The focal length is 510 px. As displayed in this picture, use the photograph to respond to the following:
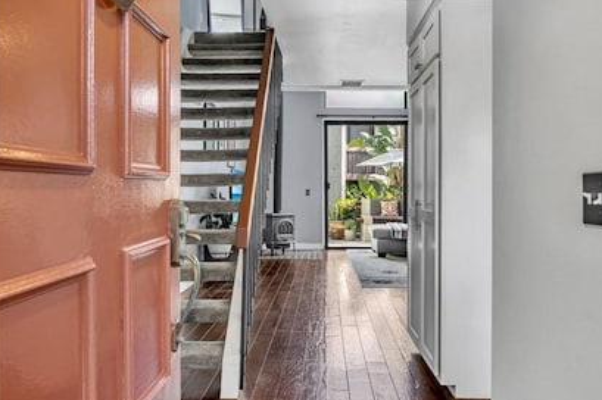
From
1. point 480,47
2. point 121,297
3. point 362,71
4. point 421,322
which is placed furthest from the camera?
point 362,71

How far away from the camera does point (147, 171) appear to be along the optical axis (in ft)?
2.97

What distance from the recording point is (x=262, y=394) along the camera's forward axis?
9.38 feet

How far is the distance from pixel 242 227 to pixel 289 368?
3.64 ft

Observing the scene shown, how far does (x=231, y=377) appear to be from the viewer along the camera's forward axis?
2827mm

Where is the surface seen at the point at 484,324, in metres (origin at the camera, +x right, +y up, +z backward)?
(1.00, -0.67, -2.75)

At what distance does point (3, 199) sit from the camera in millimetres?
519

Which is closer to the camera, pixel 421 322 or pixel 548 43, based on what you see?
pixel 548 43

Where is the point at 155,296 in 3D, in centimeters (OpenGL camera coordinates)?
(-28, -18, -97)

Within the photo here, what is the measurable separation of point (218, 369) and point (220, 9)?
5.92m

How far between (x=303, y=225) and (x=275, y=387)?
656cm

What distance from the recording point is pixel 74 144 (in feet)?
2.14

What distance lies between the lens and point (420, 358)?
3.42m

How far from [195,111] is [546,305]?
342 cm

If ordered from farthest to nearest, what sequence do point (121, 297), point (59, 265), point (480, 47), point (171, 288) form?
1. point (480, 47)
2. point (171, 288)
3. point (121, 297)
4. point (59, 265)

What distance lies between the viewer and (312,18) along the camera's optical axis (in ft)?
14.5

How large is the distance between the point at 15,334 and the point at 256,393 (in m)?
2.52

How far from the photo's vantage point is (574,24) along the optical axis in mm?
1179

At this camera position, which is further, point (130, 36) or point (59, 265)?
point (130, 36)

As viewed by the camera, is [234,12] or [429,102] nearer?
[429,102]

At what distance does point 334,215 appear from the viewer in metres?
10.3

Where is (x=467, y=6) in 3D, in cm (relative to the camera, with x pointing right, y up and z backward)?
(88, 102, -261)

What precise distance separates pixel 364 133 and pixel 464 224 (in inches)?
314
